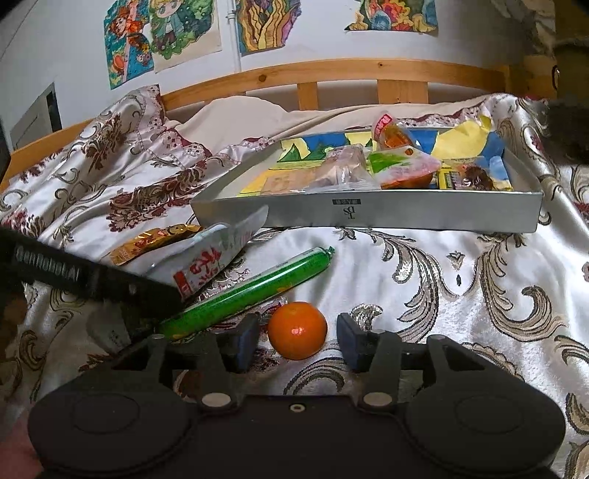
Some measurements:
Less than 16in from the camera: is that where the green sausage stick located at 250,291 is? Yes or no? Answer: yes
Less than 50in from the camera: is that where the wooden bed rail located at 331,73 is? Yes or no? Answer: yes
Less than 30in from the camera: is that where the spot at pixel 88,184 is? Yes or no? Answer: yes
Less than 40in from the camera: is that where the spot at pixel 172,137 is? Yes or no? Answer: yes
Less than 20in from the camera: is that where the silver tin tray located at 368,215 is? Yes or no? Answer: yes
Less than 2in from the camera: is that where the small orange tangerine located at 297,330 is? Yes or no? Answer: no
